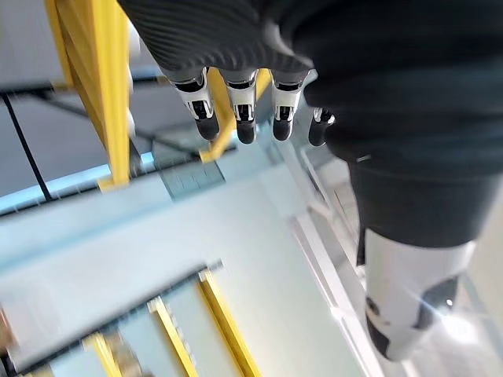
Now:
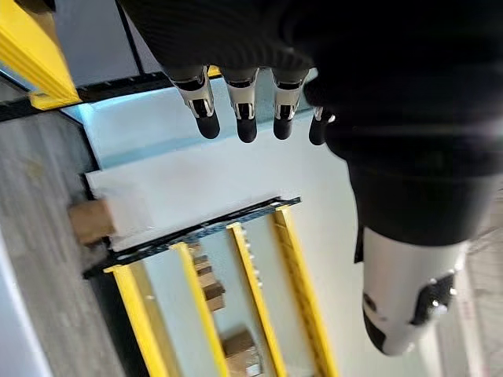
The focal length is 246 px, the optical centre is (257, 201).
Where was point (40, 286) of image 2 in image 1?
out of view
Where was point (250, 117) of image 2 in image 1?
on the gripper
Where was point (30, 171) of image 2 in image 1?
out of view
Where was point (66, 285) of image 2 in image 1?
out of view
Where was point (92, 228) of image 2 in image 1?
out of view
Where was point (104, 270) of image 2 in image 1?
out of view
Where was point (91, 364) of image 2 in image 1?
out of view
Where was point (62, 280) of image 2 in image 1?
out of view
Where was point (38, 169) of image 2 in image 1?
out of view
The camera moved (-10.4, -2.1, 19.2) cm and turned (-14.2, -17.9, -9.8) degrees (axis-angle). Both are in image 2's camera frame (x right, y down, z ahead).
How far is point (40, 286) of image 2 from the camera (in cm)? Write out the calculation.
In image 1: out of view, so can't triangulate
Depth ≈ 84.5 cm
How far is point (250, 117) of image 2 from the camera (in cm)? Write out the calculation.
In image 1: it moves with the camera, so can't triangulate
Depth ≈ 18.1 cm
